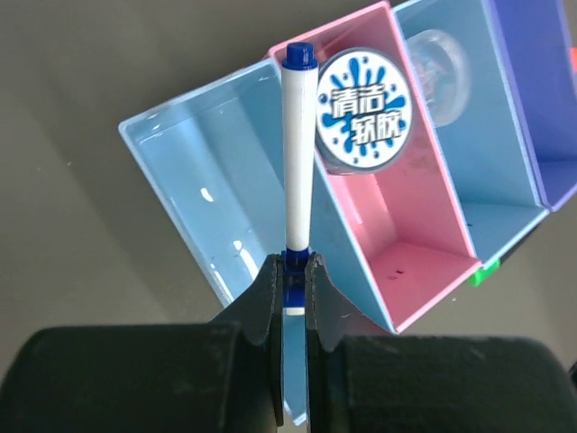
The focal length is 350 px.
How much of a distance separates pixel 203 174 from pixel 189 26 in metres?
0.09

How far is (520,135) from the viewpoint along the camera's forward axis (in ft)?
0.77

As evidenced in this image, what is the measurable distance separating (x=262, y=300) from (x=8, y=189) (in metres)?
0.17

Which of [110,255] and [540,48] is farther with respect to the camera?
[540,48]

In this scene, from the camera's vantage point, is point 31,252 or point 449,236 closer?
point 31,252

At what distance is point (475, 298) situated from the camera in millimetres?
340

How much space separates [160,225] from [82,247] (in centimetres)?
4.3

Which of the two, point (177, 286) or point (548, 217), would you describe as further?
point (548, 217)

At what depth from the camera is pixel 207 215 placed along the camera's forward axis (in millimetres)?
221

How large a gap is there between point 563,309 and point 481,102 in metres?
0.31

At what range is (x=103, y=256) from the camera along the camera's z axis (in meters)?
0.20

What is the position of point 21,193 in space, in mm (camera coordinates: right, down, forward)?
(-144, -12, 184)

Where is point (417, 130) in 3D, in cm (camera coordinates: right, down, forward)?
(7.3, -5.1, 20.6)

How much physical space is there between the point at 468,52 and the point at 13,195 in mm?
285

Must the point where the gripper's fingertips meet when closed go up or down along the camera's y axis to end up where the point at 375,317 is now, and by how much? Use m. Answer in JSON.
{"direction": "down", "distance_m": 0.040}

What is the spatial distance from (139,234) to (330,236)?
0.11 meters

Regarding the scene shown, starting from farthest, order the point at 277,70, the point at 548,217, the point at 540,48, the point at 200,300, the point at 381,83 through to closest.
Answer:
1. the point at 548,217
2. the point at 540,48
3. the point at 200,300
4. the point at 381,83
5. the point at 277,70

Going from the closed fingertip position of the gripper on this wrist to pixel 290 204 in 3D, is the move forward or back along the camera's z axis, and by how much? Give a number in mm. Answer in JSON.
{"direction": "back", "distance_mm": 30}

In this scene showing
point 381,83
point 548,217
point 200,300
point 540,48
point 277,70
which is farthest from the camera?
point 548,217

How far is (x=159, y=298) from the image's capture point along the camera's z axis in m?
0.22

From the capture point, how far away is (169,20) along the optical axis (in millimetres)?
206

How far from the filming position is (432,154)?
0.680 feet

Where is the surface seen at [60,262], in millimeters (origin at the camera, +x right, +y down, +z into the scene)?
(-130, 25, 195)

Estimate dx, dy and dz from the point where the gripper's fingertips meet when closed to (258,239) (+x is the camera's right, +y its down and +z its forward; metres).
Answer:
(-0.024, -0.004, 0.087)

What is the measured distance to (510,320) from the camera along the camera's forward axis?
1.202 ft

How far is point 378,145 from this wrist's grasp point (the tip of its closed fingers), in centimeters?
8.1

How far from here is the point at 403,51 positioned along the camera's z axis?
0.616ft
